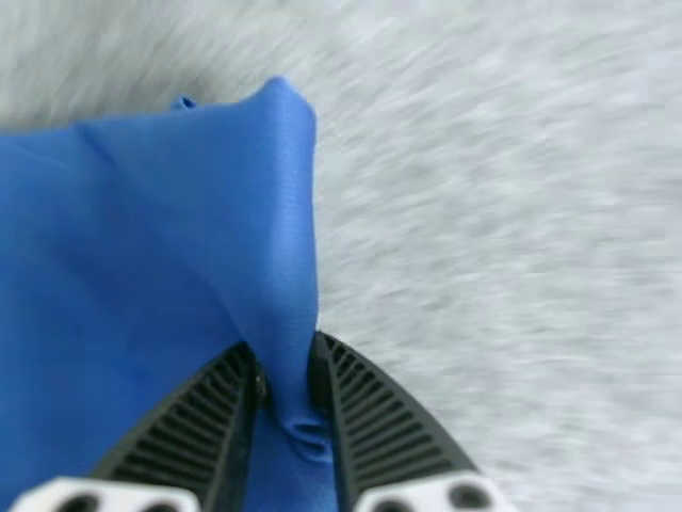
1. What distance is the point at (636, 62) from the camera at?
A: 28.0cm
B: 18.4cm
B
2. Is the point at (662, 146) nearer than 30cm to the camera or not?
A: No
B: Yes
B
3. Quick one: depth of the point at (555, 152)?
A: 78.1cm
B: 38.0cm
C: 9.0cm
D: 18.5cm
D
4. Distance of the point at (377, 66) from camera < 40cm?
A: No
B: Yes
B
5. What's the camera's distance to the point at (568, 168)?
A: 18.5cm
B: 8.4cm
A
6. Give me the range from the camera to the point at (198, 92).
A: 10.9cm
B: 63.6cm
C: 19.7cm
D: 35.4cm
C
7. Tell me the distance from the camera to the point at (132, 18).
A: 12.7cm
B: 8.1cm
C: 20.0cm
C
8. Calculate the distance from the point at (555, 152) to the point at (636, 62).
A: 4.6cm
B: 2.2cm
A
